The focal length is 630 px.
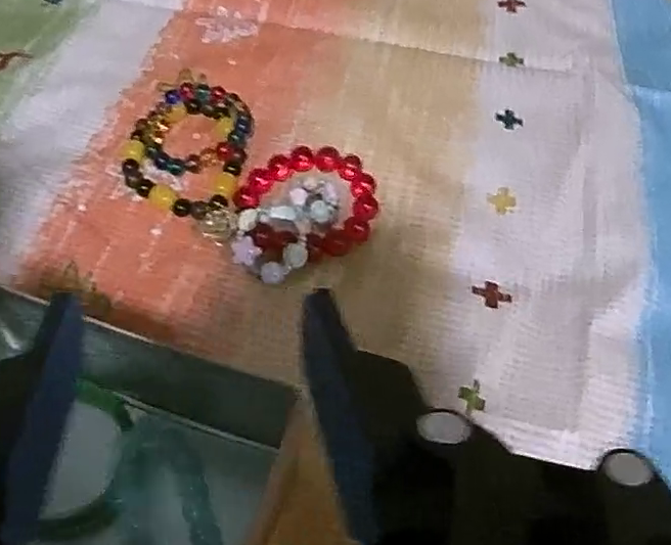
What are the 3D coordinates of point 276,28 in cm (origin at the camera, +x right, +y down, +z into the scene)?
(-3.6, -16.3, 39.8)

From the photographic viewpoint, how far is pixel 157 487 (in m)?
0.244

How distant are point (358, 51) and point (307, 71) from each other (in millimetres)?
38

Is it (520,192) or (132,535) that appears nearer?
(132,535)

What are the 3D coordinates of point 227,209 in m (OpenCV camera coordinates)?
(-0.055, -0.032, 0.319)

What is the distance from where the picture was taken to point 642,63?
1.266ft

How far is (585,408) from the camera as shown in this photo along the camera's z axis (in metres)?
0.265

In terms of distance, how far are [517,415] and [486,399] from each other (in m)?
0.016

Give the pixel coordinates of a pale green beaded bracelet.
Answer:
(178, 514)

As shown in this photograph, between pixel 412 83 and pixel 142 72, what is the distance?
172 millimetres

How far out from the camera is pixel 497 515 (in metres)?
0.072

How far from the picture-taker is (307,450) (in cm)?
25.8

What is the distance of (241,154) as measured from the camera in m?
0.338

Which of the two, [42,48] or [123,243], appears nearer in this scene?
[123,243]

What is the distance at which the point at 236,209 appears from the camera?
0.322 meters

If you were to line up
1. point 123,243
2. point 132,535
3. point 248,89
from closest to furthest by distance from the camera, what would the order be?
point 132,535
point 123,243
point 248,89

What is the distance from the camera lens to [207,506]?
240 millimetres

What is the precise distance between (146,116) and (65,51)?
0.311 ft
